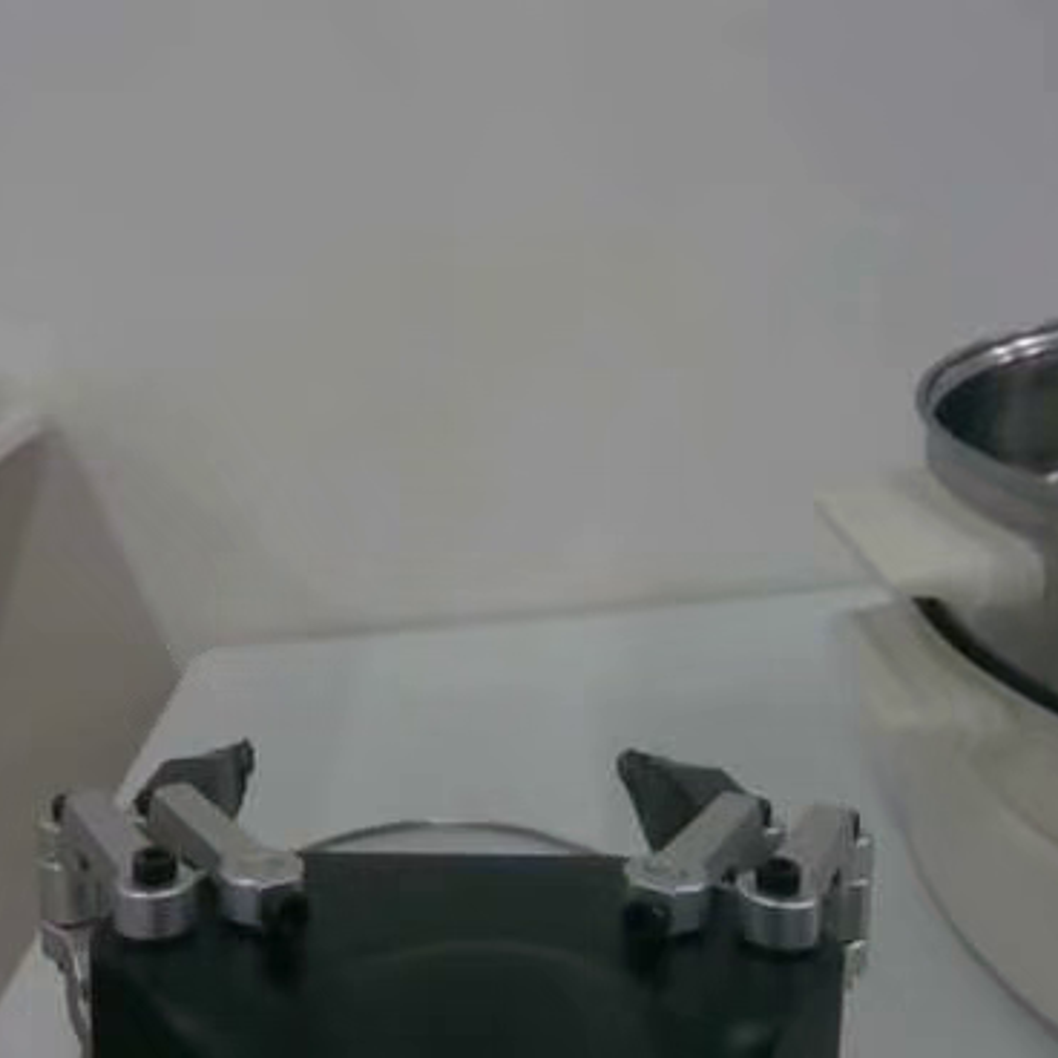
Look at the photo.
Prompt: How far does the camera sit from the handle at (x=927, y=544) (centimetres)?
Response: 31.2 cm.

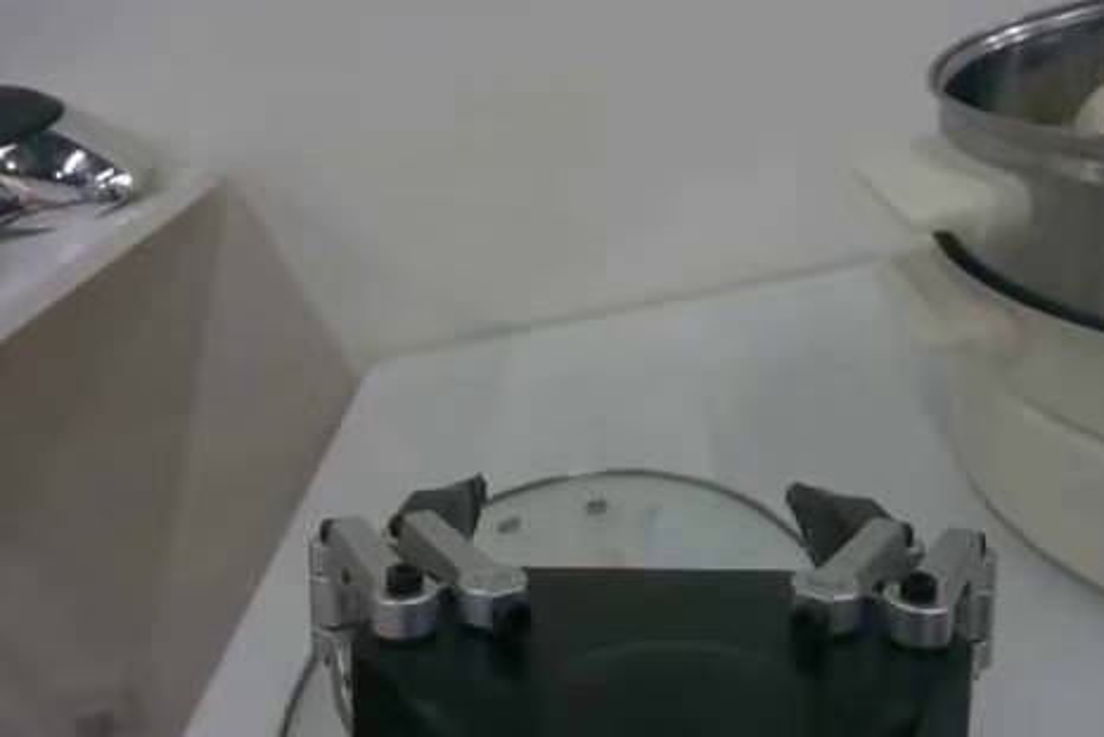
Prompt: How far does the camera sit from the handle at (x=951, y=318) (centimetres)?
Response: 34.3 cm.

